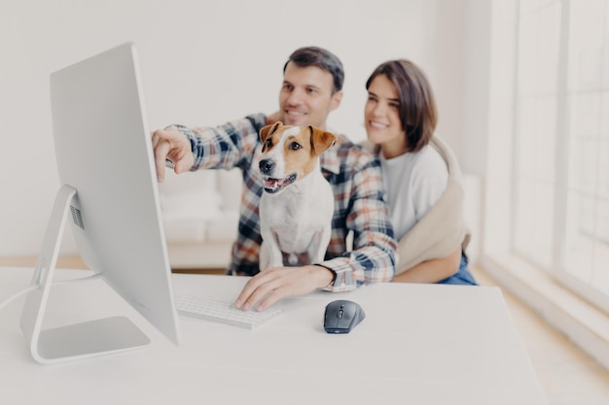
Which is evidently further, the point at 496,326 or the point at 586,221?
the point at 586,221

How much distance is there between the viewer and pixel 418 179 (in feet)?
6.12

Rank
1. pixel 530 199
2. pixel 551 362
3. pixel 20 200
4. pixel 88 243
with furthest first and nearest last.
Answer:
pixel 20 200
pixel 530 199
pixel 551 362
pixel 88 243

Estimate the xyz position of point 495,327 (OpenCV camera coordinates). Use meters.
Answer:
(0.37, 0.24, 1.20)

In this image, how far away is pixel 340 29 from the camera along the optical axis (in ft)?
15.8

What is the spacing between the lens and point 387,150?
190 cm

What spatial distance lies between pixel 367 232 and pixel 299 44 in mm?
3458

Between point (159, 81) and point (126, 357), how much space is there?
4.02m

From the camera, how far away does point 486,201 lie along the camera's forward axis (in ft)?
13.9

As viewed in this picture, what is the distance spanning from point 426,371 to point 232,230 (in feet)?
9.99

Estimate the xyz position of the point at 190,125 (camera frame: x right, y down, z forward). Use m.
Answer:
(-0.91, -0.61, 4.89)

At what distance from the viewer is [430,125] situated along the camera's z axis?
1872 millimetres

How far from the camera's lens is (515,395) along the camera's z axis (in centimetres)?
92

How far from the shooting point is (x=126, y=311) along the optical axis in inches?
51.3

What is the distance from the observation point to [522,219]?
4090 millimetres

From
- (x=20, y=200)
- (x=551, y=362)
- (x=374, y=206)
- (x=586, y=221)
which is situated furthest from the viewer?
(x=20, y=200)

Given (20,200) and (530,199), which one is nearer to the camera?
(530,199)

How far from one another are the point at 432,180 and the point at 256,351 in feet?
3.25

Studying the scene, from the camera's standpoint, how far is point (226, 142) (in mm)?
1754

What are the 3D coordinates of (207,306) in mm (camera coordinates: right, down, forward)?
(-204, 219, 1295)

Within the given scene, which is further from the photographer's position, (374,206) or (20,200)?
(20,200)

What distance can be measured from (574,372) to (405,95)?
1.45 m

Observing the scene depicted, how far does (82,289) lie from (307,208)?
0.57 m
